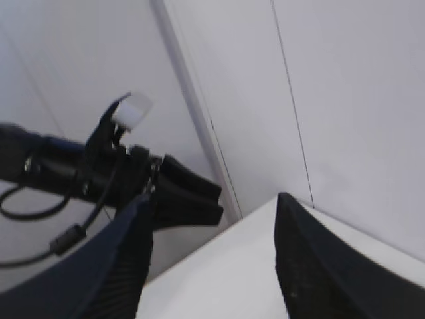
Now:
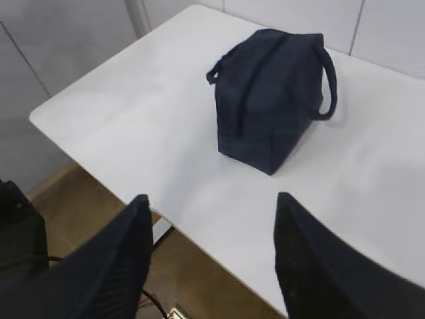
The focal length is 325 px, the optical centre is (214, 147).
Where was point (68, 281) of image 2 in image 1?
on the gripper
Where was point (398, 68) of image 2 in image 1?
out of view
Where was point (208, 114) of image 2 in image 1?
out of view
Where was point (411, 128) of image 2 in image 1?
out of view
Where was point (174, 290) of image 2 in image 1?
out of view
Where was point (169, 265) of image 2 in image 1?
out of view
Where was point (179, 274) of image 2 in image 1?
out of view
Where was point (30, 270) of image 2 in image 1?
out of view
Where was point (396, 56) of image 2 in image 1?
out of view
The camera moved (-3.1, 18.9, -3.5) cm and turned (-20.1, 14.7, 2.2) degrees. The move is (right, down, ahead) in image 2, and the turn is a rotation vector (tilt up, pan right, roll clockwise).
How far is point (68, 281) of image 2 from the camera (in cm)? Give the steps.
In image 1: it moves with the camera, so can't triangulate
Estimated depth ≈ 6.8 cm
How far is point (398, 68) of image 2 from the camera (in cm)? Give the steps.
In image 1: out of view, so can't triangulate
Estimated depth ≈ 70.2 cm
